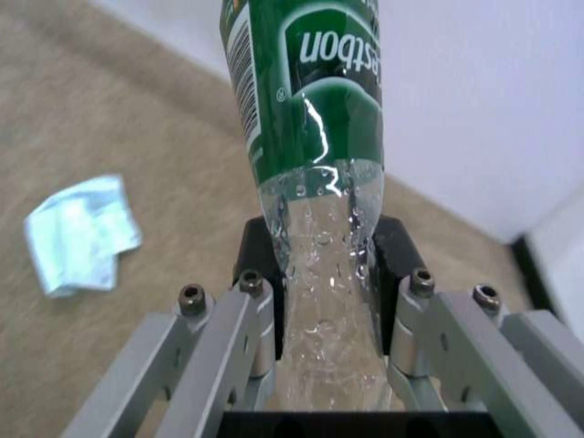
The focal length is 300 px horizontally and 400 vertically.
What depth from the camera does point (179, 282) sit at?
385mm

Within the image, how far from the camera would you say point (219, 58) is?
22.25 inches

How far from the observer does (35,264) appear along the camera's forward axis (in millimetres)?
327
